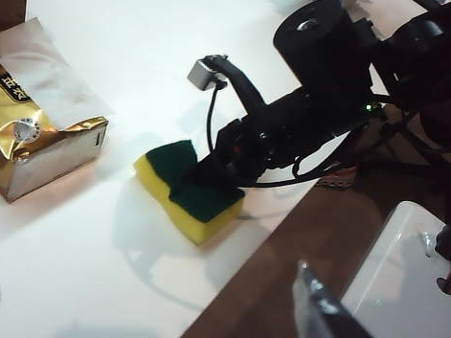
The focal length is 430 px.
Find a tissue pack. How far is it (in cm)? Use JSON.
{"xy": [10, 136], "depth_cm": 36.0}
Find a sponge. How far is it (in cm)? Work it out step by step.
Pixel: (199, 209)
Edge pixels: (157, 147), (223, 225)
Size in the image = sqrt((223 - 157)^2 + (225 - 147)^2) = 102 px
Actual size ≈ 10.1 cm
Depth = focal length * actual size / size in the image = 430 * 10.1 / 102 = 42.6 cm
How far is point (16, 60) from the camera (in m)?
0.41
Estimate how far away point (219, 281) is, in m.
0.39
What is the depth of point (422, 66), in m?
0.34
